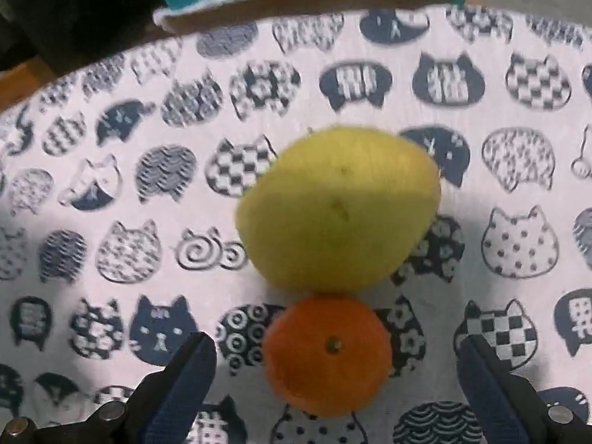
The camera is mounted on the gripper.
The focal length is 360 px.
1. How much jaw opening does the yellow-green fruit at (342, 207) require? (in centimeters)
I'd say 7.0 cm.
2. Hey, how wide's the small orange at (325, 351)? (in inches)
Roughly 1.8 in.
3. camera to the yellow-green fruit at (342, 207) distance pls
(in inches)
Around 4.4 in.
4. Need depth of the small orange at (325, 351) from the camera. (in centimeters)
Roughly 11.4 cm.
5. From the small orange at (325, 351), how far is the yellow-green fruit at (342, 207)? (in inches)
About 1.8 in apart.
